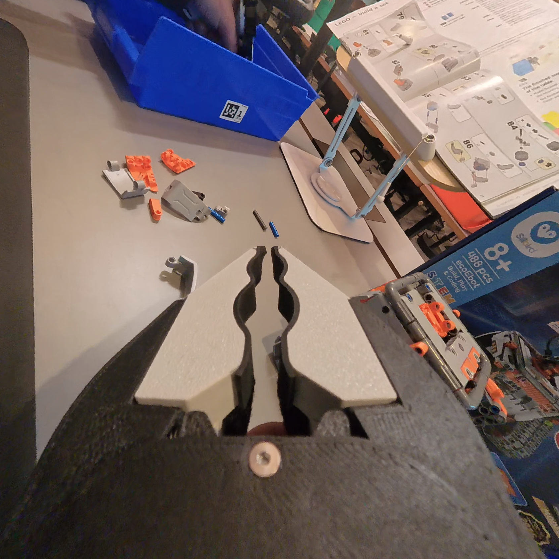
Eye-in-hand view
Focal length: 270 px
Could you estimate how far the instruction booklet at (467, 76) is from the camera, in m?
Around 0.374m.
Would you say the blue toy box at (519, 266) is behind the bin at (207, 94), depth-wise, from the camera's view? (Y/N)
N.
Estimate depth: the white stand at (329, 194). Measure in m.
Around 0.492m.
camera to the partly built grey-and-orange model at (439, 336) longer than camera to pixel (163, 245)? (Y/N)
N.
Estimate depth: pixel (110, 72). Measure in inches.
Around 13.1in.
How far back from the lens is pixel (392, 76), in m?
Around 0.387m.
